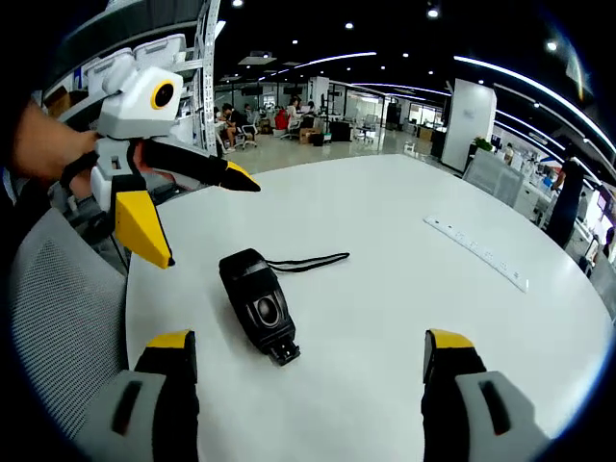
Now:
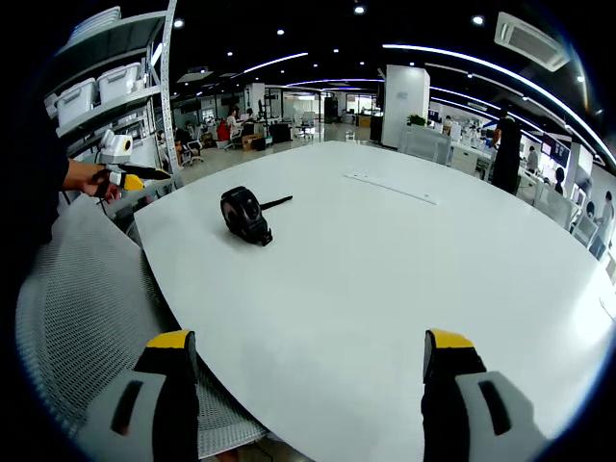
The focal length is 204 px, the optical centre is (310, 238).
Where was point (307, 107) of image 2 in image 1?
[370, 109]
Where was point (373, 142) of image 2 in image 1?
[433, 159]
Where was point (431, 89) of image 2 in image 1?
[497, 112]
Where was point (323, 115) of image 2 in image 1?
[385, 120]
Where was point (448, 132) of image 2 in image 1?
[508, 161]
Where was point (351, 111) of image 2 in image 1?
[414, 121]
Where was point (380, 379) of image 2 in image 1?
out of view
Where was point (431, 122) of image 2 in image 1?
[492, 147]
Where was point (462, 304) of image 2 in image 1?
out of view
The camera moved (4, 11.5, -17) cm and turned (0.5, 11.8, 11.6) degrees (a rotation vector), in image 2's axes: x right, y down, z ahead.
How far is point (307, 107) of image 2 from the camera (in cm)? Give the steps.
Match in image 1: (370, 109)
Lens distortion: too large to triangulate
Estimated depth ~ 518.3 cm
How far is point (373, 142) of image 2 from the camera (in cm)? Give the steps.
Match in image 1: (433, 159)
Lens distortion: too large to triangulate
Estimated depth ~ 496.8 cm
